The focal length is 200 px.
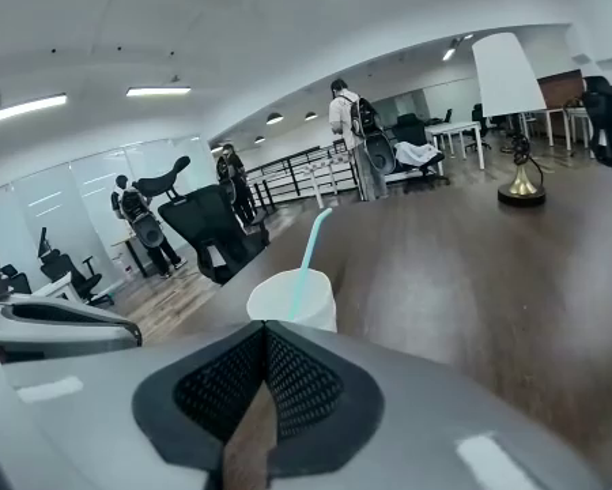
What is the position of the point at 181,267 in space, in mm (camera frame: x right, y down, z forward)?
(-1943, 397, 2884)

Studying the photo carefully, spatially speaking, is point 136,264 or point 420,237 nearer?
point 420,237

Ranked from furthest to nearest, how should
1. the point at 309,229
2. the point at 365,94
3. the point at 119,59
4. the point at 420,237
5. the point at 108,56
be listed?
1. the point at 365,94
2. the point at 119,59
3. the point at 108,56
4. the point at 309,229
5. the point at 420,237

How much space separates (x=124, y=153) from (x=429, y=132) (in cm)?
545.0

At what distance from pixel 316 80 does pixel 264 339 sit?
4.10 meters

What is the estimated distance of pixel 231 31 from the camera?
232.4cm

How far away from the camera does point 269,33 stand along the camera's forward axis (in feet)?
8.35

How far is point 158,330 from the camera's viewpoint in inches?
61.61

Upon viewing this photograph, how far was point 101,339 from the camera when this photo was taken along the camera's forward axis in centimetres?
7.3

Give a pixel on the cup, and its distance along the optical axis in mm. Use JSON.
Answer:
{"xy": [294, 298], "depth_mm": 233}

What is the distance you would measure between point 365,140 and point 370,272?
2.02 meters

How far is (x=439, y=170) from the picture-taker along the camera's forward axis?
9.461 feet

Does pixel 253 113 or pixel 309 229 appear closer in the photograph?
pixel 309 229

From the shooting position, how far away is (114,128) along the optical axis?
8.512 feet

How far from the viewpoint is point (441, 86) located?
373.7 cm

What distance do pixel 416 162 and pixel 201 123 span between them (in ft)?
15.84

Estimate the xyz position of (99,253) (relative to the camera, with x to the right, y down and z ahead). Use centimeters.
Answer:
(-364.0, 27.2, 260.1)

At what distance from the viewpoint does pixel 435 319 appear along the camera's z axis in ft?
0.79
